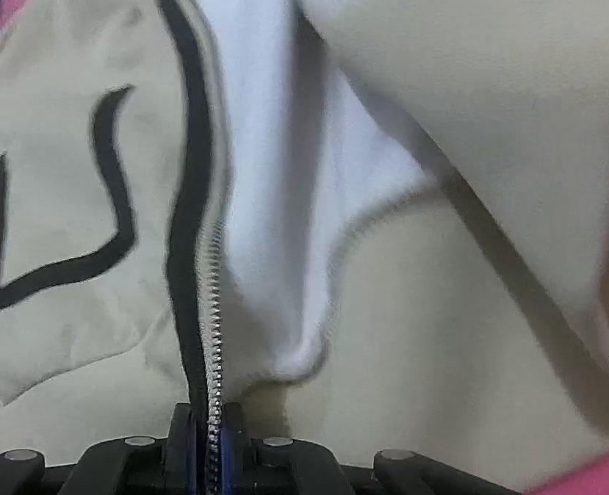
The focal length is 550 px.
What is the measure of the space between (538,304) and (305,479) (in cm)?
8.7

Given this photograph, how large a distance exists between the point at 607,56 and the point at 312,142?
116 millimetres

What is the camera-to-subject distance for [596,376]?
124 millimetres

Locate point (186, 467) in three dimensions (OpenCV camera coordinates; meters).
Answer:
(-0.020, 0.039, 0.089)

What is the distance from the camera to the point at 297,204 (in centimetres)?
17.4

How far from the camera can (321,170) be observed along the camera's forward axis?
181 millimetres

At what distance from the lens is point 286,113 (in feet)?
0.594

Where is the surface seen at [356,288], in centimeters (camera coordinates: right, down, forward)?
(1.5, 1.2, 15.8)

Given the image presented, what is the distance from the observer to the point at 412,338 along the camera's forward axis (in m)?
0.145

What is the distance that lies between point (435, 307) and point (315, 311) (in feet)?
0.125

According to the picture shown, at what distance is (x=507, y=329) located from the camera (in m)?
0.139

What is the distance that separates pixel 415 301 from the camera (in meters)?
0.148

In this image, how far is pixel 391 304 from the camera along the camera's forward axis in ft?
0.495

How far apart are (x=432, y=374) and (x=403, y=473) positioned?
0.202 feet

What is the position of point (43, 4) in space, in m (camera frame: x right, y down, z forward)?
(-0.197, -0.198, 0.367)

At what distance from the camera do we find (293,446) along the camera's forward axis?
0.096m
